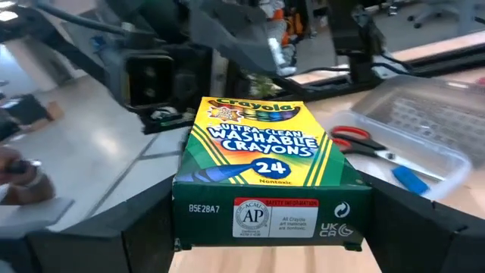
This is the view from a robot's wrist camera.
Tell me the distance from the viewpoint to the box.
(A) 8 centimeters (B) 62 centimeters (C) 16 centimeters (D) 32 centimeters
A
Give me the width of the box, please.
(A) 7 centimeters (B) 11 centimeters (C) 4 centimeters
A
